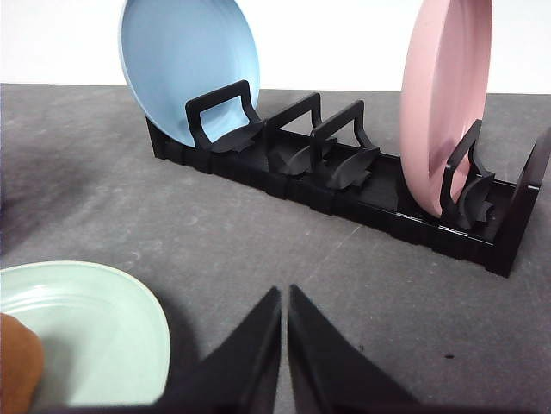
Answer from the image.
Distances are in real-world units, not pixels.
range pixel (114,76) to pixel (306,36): 38.4 cm.
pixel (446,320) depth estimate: 26.3 cm.
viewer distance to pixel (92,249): 33.8 cm.
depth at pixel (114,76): 76.5 cm.
